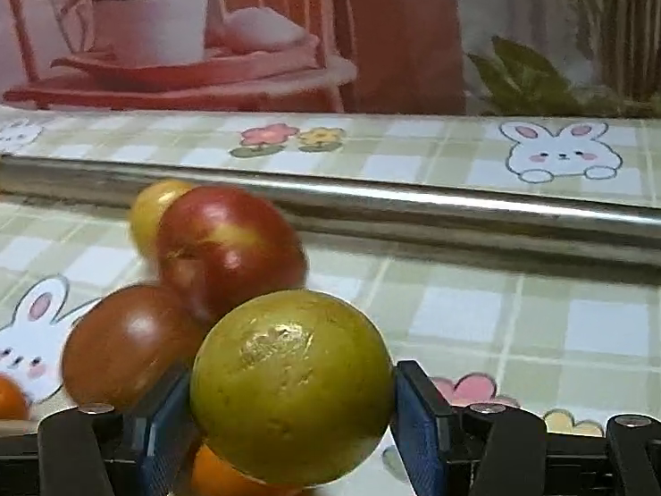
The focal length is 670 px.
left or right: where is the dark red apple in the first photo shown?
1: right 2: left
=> 2
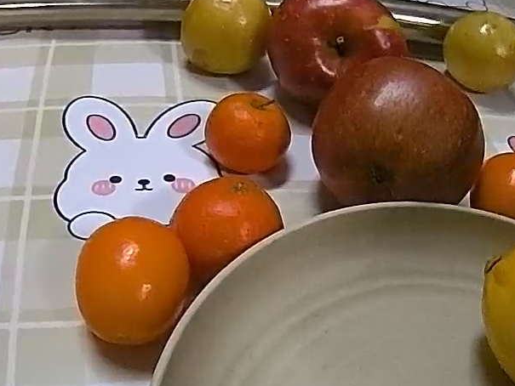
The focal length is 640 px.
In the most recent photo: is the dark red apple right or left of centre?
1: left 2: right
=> 2
